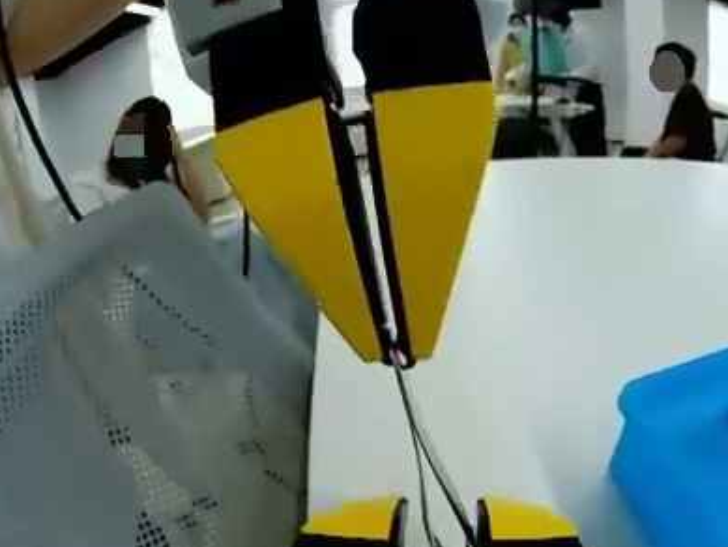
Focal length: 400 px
**Question:** What depth does the camera see the point at (590, 32) at, in centimetres? Roughly is fine.
**Answer:** About 322 cm.

**Question:** For this image, determine the depth of the point at (223, 302). (in centimetres) Roughly is fine.
**Answer:** About 23 cm.

**Question:** Need the closer of the point at (498, 206) and the point at (435, 504) to the camera.
**Answer:** The point at (435, 504).

**Question:** The point at (654, 68) or the point at (163, 403), which one's closer?
**Answer:** The point at (163, 403).

**Question:** Distance of the point at (302, 480) from the lens, in centimetres? Roughly is fine.
**Answer:** About 21 cm.

**Question:** The point at (163, 403) from the point at (590, 32), distance, in centimetres? Roughly is fine.
**Answer:** About 477 cm.

